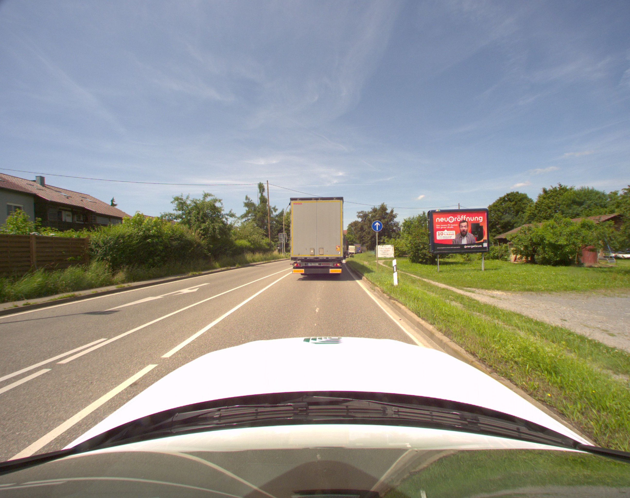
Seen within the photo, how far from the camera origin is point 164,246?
13504 millimetres

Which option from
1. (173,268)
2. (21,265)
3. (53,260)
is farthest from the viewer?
(173,268)

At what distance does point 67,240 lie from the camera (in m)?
9.42

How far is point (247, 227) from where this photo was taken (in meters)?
29.0

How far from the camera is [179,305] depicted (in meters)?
6.59

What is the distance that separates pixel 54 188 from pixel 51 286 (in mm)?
34076

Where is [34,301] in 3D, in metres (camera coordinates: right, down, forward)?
(-8.19, 1.52, 6.79)

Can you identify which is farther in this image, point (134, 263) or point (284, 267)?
point (284, 267)

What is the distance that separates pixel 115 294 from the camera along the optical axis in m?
8.37

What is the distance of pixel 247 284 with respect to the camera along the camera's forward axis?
34.4ft

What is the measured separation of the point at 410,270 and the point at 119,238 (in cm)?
1720

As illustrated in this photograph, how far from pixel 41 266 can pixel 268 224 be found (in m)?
33.8

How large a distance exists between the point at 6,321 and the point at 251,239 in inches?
944

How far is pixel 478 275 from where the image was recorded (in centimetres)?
1305

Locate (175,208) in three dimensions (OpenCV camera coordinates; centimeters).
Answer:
(-1142, -304, 1871)

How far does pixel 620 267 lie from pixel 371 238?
25.8 m

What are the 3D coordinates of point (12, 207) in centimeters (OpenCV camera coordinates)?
(-2911, -379, 2234)

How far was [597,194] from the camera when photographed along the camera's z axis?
36803 mm

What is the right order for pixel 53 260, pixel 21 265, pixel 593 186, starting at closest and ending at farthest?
pixel 21 265
pixel 53 260
pixel 593 186

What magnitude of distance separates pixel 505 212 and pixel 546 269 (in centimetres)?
4492

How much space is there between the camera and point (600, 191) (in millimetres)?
36943

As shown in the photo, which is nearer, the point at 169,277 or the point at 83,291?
the point at 83,291

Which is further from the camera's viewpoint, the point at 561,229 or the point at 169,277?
the point at 561,229
